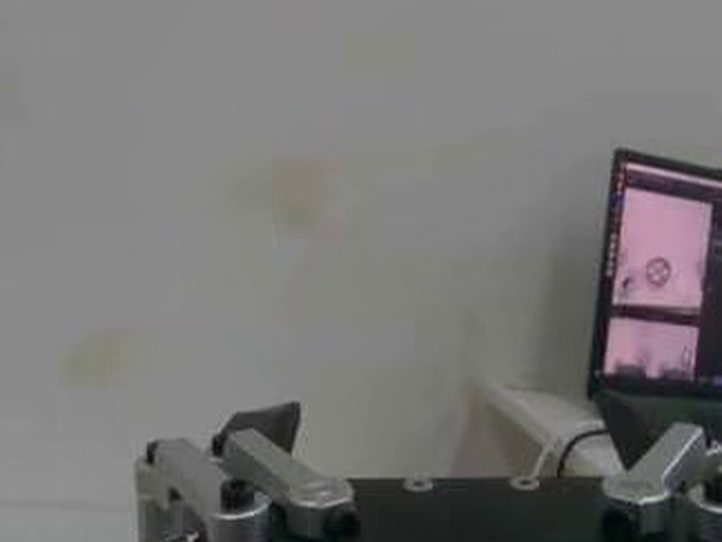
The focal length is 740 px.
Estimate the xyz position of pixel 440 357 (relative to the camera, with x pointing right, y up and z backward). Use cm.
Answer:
(8.6, -9.3, -79.0)

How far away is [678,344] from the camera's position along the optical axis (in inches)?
29.41

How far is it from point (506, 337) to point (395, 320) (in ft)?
0.426

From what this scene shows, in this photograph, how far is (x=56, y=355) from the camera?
708 millimetres

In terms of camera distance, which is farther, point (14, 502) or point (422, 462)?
point (422, 462)

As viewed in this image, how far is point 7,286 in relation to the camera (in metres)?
0.694

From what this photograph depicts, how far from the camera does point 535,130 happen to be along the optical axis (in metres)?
0.792

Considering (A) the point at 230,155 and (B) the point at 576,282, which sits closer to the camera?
(A) the point at 230,155

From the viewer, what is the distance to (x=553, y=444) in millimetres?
609

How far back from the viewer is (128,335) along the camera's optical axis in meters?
0.721

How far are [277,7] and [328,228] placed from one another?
223 mm

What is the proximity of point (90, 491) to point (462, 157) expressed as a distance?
19.38 inches

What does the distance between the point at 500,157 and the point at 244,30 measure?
11.63 inches

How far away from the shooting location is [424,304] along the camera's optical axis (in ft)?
2.565

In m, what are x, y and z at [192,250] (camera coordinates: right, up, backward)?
(-0.161, 0.020, -0.726)

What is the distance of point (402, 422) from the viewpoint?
0.788 metres

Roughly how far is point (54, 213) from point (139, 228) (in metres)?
0.075

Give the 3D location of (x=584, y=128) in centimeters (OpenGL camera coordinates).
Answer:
(25.3, 16.1, -80.4)

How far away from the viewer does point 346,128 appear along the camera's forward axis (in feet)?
2.449

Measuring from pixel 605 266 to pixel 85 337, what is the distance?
0.507 m

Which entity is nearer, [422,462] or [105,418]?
[105,418]
